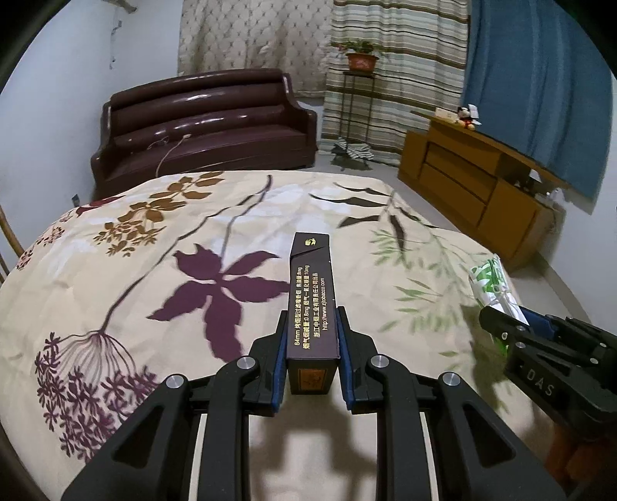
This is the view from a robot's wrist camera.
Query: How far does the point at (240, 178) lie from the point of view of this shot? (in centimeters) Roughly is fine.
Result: 40
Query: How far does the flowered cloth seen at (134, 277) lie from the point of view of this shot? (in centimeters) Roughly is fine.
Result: 19
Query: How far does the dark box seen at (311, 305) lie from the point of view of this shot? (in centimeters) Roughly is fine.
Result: 11
